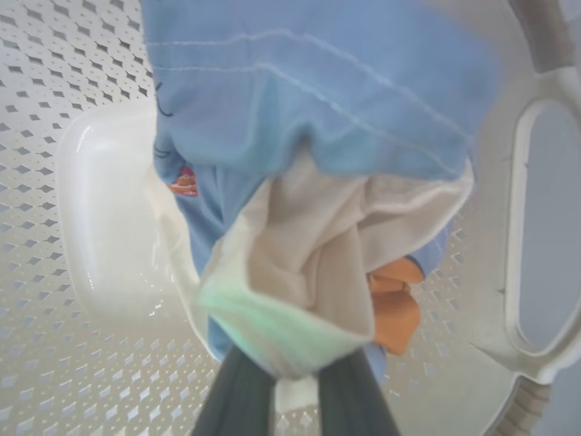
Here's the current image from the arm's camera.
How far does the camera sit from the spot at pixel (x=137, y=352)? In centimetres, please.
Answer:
21.3 cm
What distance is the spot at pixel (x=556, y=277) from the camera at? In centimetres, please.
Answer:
23.6 cm
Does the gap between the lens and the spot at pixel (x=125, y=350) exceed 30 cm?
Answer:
no
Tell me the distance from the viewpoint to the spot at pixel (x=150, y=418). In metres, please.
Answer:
0.171 m
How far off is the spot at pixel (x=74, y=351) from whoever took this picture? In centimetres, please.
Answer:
20.0 cm
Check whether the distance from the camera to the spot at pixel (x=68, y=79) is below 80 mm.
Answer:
no
